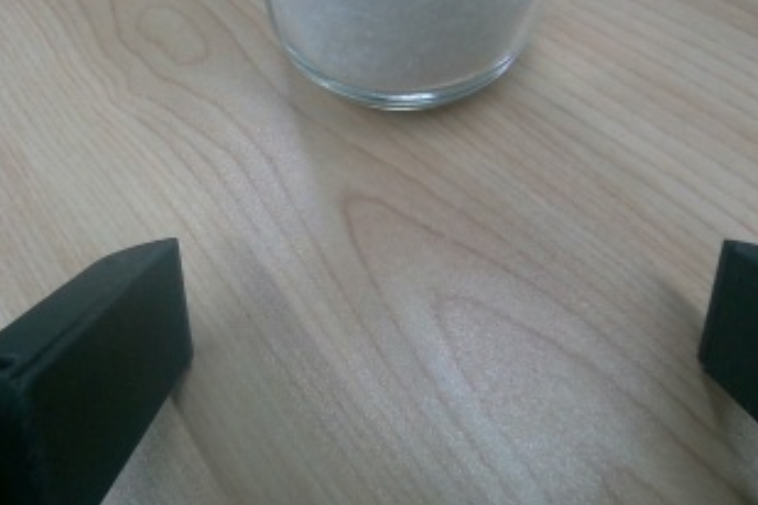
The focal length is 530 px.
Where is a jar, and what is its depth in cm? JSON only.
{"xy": [403, 3], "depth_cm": 7.9}
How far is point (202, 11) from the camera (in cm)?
12.3
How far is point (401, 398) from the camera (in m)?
0.085
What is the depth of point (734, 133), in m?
0.107
